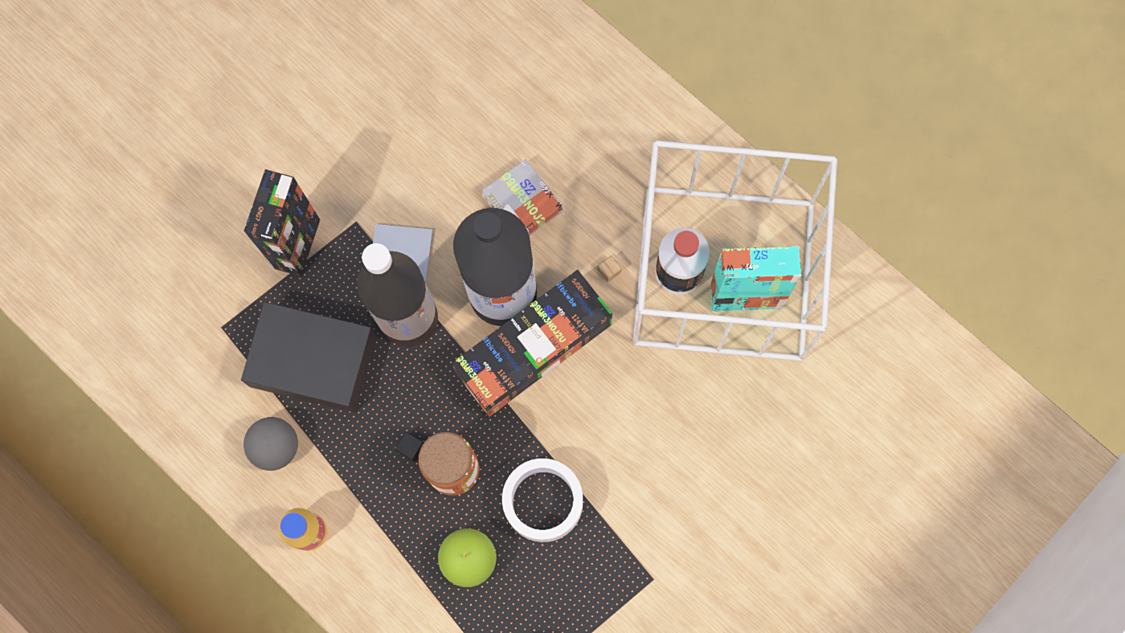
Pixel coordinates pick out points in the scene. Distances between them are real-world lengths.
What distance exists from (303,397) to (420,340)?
0.534 feet

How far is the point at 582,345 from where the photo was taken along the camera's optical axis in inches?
73.11

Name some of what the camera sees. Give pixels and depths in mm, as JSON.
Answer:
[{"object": "box", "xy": [754, 278], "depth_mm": 1708}]

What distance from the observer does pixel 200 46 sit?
6.443 feet

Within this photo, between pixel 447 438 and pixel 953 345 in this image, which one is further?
pixel 953 345

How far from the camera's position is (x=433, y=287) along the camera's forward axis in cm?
188.5

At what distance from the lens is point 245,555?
241.6 cm

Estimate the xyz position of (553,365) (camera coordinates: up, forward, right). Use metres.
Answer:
(-0.061, 1.833, -0.012)

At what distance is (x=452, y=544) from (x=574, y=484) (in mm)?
164

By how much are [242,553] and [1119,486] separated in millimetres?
1393

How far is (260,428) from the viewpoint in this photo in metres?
1.785

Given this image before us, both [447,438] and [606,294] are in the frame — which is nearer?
[447,438]

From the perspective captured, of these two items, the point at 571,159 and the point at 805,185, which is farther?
the point at 805,185

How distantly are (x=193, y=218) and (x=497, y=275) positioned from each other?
1.641 ft

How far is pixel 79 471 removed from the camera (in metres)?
2.450

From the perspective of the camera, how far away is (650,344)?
1.856 meters

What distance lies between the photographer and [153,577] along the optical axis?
241.0 centimetres

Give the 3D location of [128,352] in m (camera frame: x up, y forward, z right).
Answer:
(-0.046, 1.872, -0.558)
